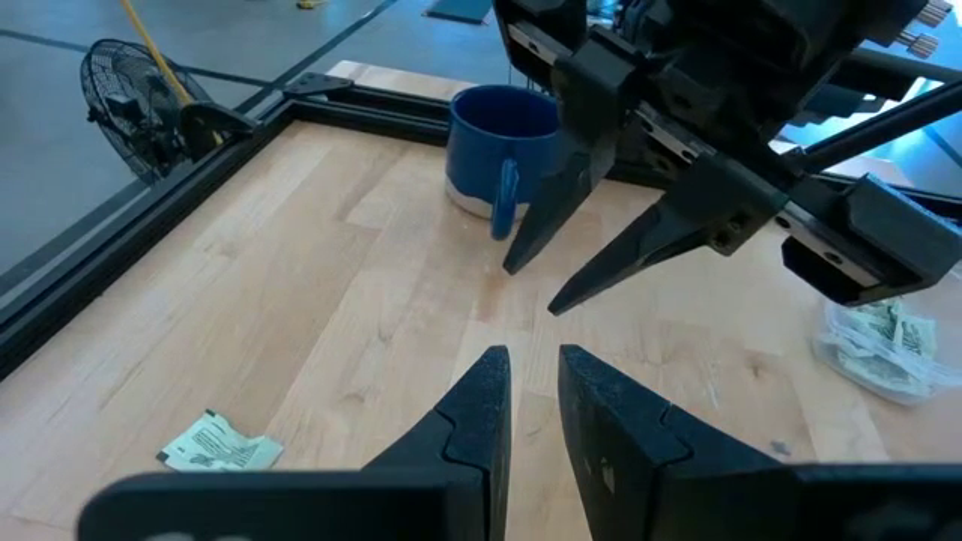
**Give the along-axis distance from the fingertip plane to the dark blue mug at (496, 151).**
Around 29.9 centimeters

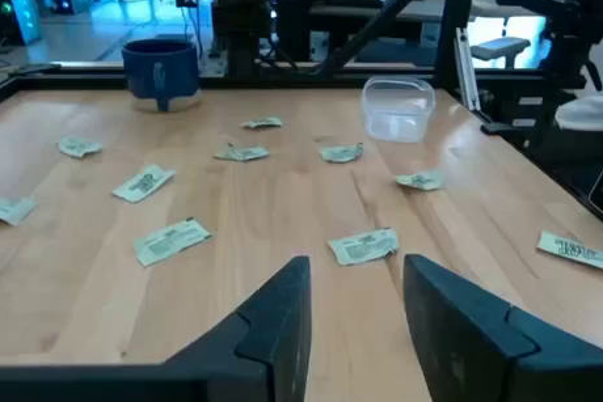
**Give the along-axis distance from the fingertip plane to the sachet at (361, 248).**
Around 23.0 centimeters

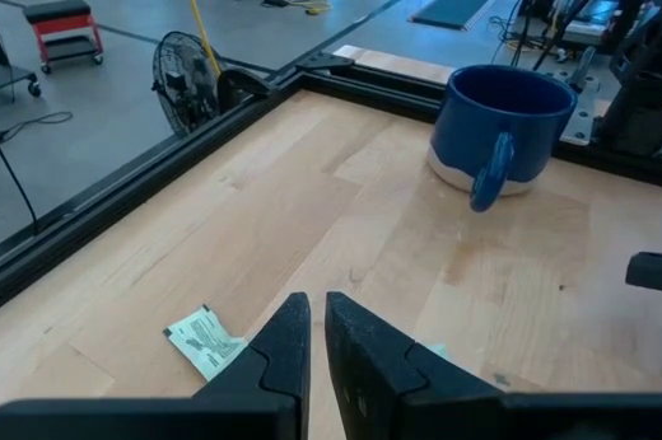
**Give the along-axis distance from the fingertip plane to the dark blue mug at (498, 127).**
Around 24.1 centimeters

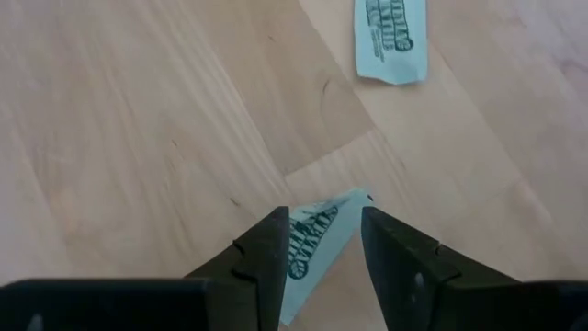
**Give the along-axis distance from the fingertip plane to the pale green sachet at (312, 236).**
Around 1.1 centimeters

